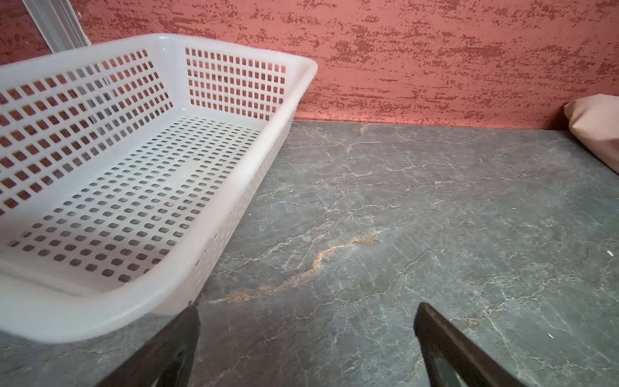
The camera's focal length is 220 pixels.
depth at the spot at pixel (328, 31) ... 13.9 in
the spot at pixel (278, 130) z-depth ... 7.1 in
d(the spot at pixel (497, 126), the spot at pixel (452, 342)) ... 23.1 in
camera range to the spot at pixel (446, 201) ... 11.5 in
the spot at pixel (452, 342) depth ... 2.8 in
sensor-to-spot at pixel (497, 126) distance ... 19.0 in
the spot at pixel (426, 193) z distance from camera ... 11.8 in
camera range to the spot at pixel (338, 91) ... 16.6 in
